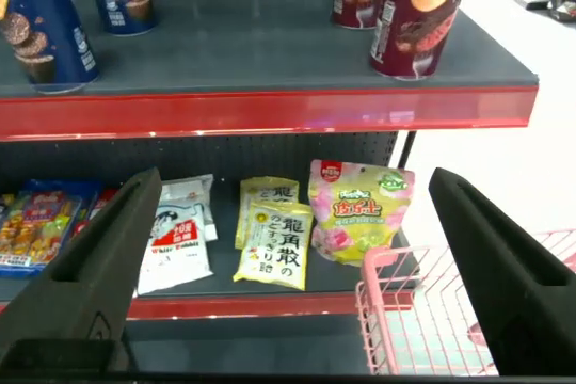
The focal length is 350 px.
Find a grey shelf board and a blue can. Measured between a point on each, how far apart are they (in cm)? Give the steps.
Grey shelf board: pixel (228, 46), depth ≈ 40.3 cm
Blue can: pixel (129, 17), depth ≈ 41.4 cm
Offset across the image ≈ 12.6 cm
Depth offset = 41.4 − 40.3 = 1.1 cm
Straight-line distance = √(offset across the image² + depth offset²) = √(12.6² + 1.1²) = 12.6 cm
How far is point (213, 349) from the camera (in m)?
0.962
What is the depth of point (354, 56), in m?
0.385
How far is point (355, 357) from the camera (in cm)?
93.6
